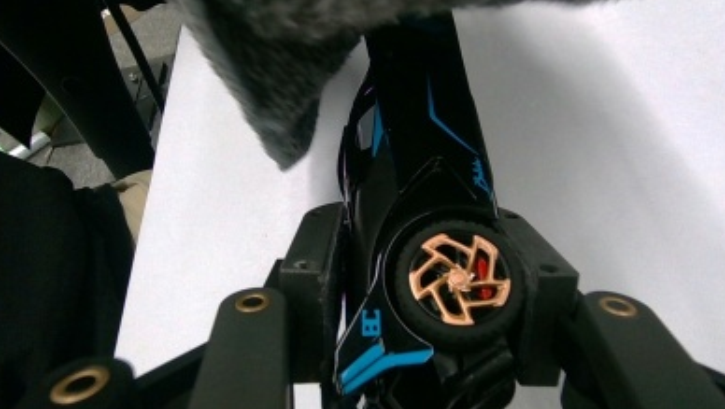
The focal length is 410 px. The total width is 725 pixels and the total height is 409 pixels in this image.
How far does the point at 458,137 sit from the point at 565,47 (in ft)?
0.44

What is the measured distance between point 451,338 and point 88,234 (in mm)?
264

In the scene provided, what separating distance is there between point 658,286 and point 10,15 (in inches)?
17.73

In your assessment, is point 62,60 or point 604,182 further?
point 62,60

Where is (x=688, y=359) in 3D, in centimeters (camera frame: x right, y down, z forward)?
(4.4, 2.1, 5.4)

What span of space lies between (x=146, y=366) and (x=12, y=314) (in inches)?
4.73

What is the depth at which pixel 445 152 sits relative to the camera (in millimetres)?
89

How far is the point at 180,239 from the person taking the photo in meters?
0.16

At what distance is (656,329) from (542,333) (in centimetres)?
1.7

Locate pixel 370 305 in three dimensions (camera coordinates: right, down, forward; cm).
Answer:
(0.2, 1.9, 7.6)

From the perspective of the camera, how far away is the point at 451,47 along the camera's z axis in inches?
3.98

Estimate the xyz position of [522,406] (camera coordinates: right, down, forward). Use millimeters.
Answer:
(43, 55, 109)

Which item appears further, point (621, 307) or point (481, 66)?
point (481, 66)

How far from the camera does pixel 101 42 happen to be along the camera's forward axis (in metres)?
0.37

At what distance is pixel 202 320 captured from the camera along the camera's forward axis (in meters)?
0.14

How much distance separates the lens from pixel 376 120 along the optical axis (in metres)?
0.10

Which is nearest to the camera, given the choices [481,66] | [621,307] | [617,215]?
[621,307]

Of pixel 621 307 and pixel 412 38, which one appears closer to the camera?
pixel 621 307

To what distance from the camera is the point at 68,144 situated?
3.989 feet

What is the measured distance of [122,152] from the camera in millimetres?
458

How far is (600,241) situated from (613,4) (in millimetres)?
137

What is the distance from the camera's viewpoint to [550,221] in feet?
0.47

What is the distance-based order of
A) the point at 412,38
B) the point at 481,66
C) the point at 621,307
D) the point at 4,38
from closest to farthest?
the point at 621,307
the point at 412,38
the point at 481,66
the point at 4,38
